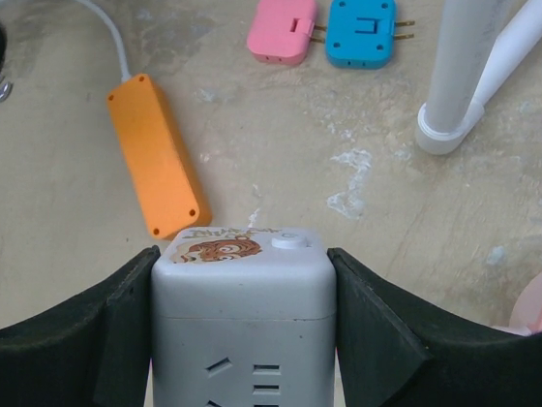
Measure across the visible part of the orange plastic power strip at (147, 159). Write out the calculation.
Real span ~ 5.5 cm
Endpoints: (128, 167), (184, 145)
Span in the image = sqrt((184 - 128)**2 + (167 - 145)**2) = 60 px
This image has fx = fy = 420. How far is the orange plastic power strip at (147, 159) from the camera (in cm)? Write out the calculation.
Distance from the camera = focal length * real span / span in the image = 420 * 5.5 / 60 = 38.5 cm
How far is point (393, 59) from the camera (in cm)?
36.2
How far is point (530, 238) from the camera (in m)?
0.298
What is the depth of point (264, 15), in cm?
39.2
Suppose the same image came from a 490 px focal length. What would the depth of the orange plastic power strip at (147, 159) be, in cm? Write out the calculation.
Distance from the camera = focal length * real span / span in the image = 490 * 5.5 / 60 = 44.9 cm
